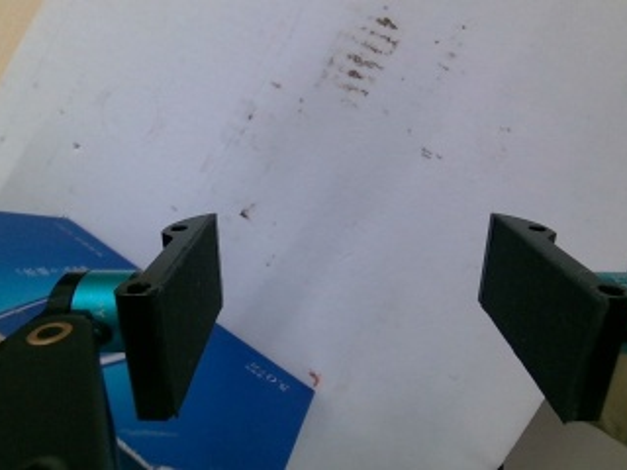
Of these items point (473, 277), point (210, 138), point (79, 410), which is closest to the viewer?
point (79, 410)

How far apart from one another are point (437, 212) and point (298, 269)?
0.366 feet

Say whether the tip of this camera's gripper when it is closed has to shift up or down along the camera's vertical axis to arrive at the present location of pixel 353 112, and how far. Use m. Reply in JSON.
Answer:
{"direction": "up", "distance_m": 0.100}

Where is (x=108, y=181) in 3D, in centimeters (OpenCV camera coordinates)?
(-16.7, -4.4, 34.7)

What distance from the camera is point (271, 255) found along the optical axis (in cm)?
32.8

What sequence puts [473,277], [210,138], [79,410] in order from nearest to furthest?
[79,410], [473,277], [210,138]

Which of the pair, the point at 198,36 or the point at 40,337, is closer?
the point at 40,337

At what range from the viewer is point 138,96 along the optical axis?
34.5 cm

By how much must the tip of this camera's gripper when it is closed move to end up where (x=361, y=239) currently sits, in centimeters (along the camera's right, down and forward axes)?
(2.6, -0.4, 20.5)

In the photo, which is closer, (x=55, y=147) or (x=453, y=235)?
(x=453, y=235)

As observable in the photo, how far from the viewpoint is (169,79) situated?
1.120 ft

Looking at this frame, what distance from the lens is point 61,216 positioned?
35.1 centimetres

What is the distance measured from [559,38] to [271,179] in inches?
9.18

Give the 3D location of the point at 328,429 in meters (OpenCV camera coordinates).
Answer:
(0.011, 0.147, 0.319)

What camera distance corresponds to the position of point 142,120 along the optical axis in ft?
1.128

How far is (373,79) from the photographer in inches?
12.59

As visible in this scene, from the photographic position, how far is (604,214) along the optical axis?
29.7 cm

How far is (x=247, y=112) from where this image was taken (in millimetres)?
332

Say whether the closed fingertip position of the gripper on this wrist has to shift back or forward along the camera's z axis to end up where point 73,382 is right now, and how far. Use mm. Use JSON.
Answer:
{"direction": "back", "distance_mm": 56}

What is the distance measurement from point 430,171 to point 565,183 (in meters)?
0.095

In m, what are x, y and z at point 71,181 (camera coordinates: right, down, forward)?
(-0.200, -0.045, 0.351)

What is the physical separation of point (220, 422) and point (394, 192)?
0.636 ft

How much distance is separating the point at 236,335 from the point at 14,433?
0.942 ft

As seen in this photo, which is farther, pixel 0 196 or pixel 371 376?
pixel 0 196

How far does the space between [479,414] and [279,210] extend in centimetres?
20.9

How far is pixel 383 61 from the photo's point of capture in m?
0.319

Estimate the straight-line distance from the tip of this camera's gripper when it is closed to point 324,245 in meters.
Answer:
0.209
